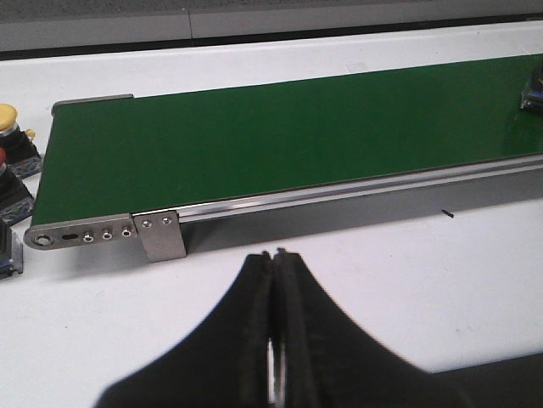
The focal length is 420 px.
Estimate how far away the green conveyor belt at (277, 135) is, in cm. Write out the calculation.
Real size ≈ 45.6 cm
Edges: (43, 165), (518, 106)
Apparent size = √((518 - 43)² + (165 - 106)²) = 479 px
Distance from the camera = focal length × real size / apparent size = 420 × 45.6 / 479 = 40.0 cm
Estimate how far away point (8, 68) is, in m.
0.569
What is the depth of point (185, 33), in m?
0.606
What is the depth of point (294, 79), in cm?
57.0
